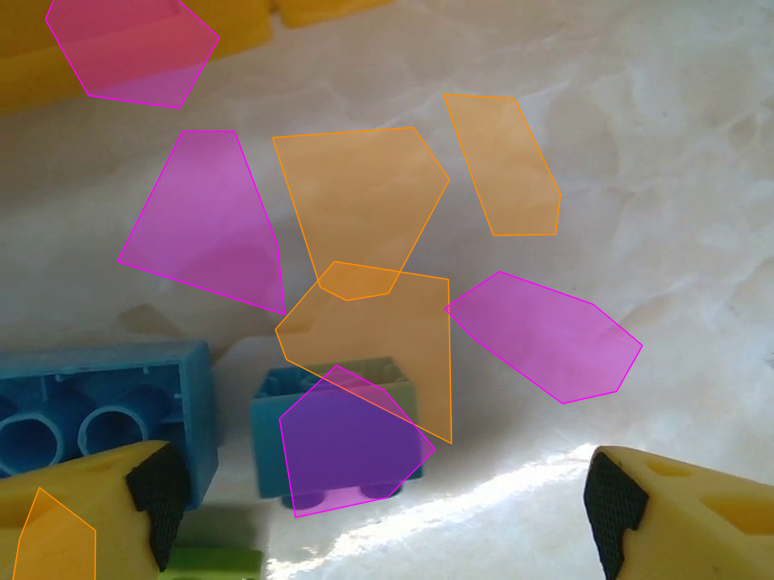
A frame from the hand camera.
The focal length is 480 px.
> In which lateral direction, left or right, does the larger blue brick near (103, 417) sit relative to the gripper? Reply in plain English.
Easy: left.
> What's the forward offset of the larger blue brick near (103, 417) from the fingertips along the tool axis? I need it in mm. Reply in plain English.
Something like 8 millimetres.
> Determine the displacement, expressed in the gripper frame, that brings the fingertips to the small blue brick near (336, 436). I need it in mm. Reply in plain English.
Approximately 9 millimetres to the left, 8 millimetres up and 0 millimetres back.
